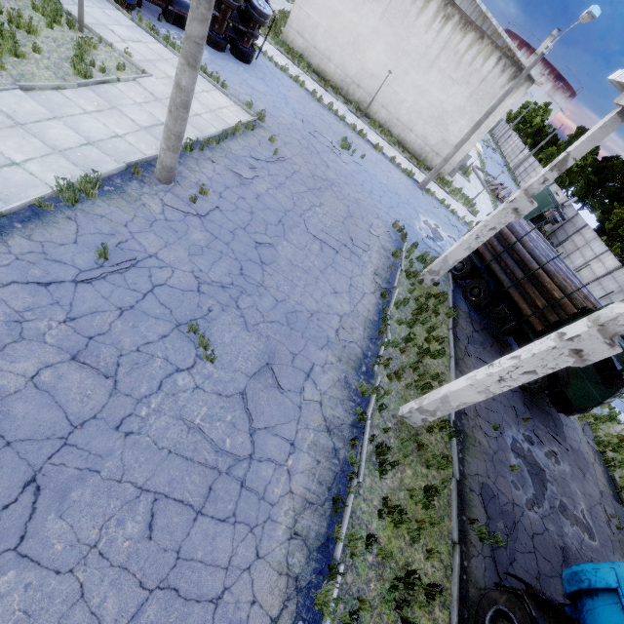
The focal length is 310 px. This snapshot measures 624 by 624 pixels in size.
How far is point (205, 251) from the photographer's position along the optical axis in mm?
8344

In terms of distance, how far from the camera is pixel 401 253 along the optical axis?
45.5 ft

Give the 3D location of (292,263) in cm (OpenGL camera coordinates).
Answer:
(-61, 154, -996)

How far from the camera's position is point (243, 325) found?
7656mm

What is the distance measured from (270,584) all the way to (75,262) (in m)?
6.95

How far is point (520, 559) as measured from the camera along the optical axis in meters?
8.09

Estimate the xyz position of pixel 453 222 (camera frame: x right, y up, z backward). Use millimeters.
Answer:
(9648, 6067, -21219)

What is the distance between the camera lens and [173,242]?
313 inches

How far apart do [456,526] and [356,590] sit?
3.16m

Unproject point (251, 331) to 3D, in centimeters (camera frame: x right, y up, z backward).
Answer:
(-150, -47, -768)

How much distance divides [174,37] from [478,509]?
20819 millimetres

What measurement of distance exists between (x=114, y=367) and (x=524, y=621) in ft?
29.3

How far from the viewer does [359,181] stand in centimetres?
1662

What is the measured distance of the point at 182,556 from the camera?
4.73 meters

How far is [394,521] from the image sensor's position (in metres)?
6.75

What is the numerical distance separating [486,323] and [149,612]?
15.5 metres

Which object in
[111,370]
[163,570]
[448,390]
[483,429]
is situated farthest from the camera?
[483,429]

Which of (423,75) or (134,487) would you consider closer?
(134,487)

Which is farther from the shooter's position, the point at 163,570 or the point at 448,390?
the point at 448,390

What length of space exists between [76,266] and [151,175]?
155 inches

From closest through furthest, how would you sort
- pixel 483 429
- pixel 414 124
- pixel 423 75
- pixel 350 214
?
pixel 483 429 < pixel 350 214 < pixel 423 75 < pixel 414 124

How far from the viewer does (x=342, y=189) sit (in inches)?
591

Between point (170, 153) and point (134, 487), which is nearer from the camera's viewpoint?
point (134, 487)
